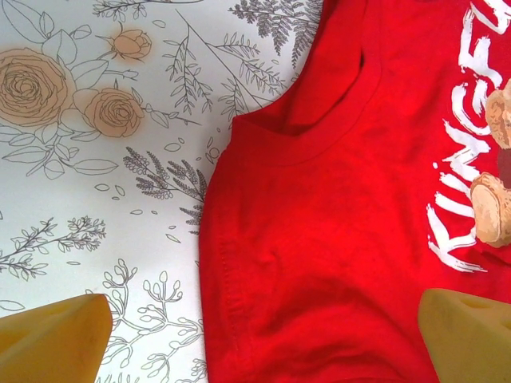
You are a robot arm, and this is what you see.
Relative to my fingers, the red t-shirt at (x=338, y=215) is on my right.
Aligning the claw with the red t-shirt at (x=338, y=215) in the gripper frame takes 0.050 m right and 0.031 m down.
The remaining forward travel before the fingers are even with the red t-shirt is 0.107 m.
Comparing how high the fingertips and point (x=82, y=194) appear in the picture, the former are lower.
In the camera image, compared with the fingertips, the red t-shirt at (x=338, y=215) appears higher.
